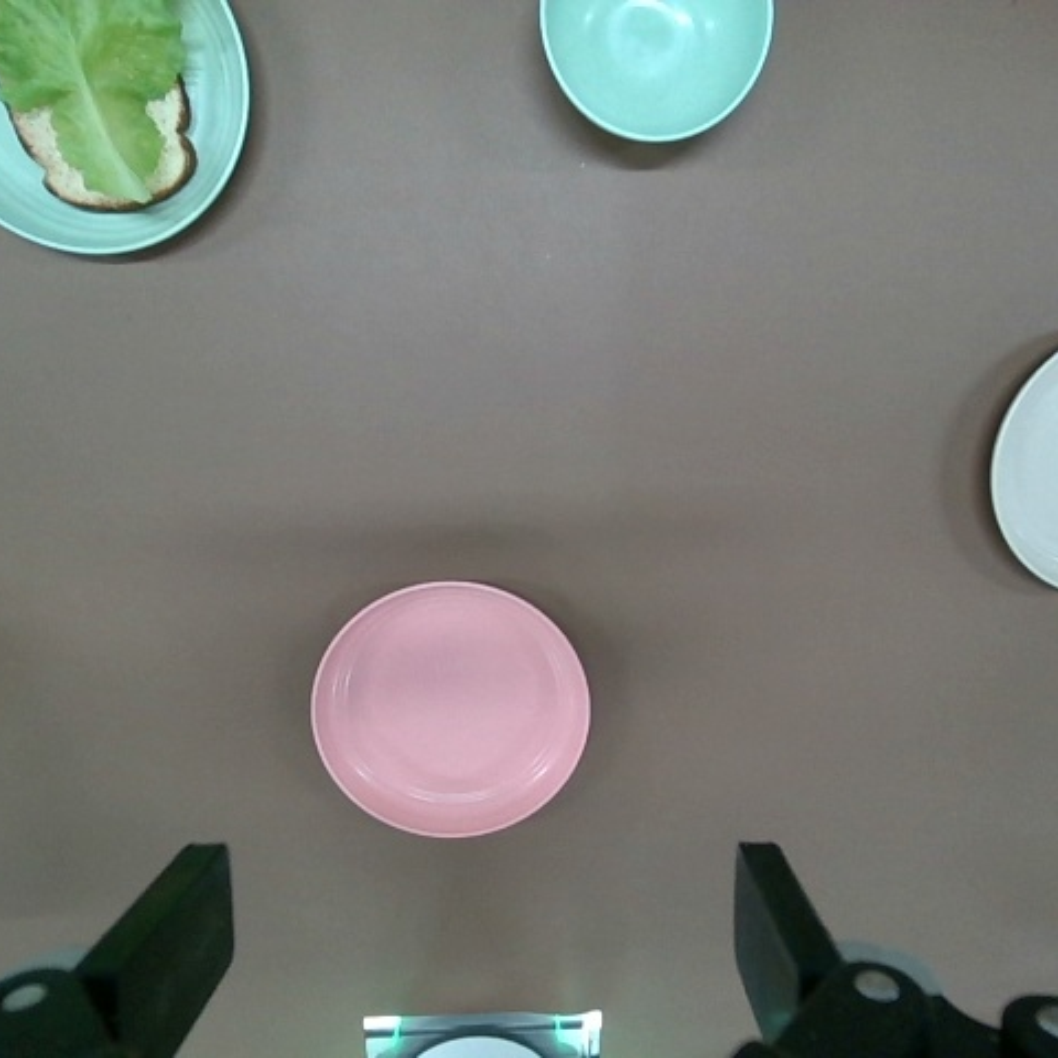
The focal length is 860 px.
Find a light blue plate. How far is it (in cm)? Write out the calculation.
Position in the image: (657, 71)
Endpoints: (554, 70), (759, 70)
Apparent span = 759 - 554 = 205 px
Real span ≈ 11.9 cm
Depth = focal length · real span / apparent span = 860 · 11.9 / 205 = 49.9 cm
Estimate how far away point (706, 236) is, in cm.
56.4
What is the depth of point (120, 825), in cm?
64.5
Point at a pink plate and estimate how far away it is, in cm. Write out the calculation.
Position in the image: (452, 699)
Endpoints: (314, 709), (589, 709)
Apparent span = 589 - 314 = 275 px
Real span ≈ 19.7 cm
Depth = focal length · real span / apparent span = 860 · 19.7 / 275 = 61.6 cm
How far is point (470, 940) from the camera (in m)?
0.687
